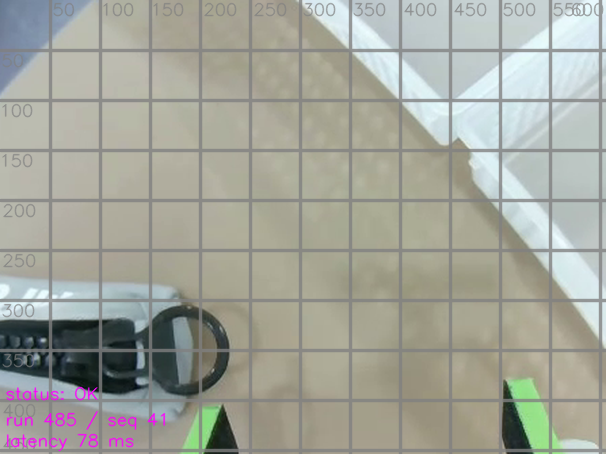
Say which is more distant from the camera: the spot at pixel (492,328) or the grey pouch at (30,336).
spot at pixel (492,328)
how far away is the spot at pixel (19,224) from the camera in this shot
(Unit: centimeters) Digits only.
32.7
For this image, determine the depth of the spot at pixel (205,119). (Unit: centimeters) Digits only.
30.1
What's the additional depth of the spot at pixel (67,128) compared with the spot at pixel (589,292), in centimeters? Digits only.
16.4
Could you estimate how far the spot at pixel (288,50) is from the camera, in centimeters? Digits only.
29.6
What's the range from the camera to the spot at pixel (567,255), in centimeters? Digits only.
16.9
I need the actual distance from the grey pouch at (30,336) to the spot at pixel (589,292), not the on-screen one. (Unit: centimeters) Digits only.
24.2
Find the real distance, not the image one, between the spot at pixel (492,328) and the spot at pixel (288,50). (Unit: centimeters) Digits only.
20.3
